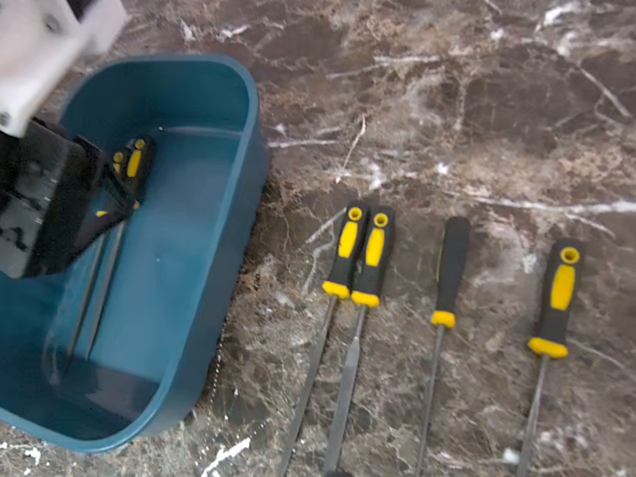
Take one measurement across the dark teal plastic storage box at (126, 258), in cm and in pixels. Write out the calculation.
Physical size ≈ 24.5 cm
Endpoints: (46, 441), (216, 55)
Size in pixels = √((216 − 46)² + (441 − 55)²) = 422 px
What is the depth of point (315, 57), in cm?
36.0
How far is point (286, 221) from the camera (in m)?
0.317
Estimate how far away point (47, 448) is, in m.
0.315
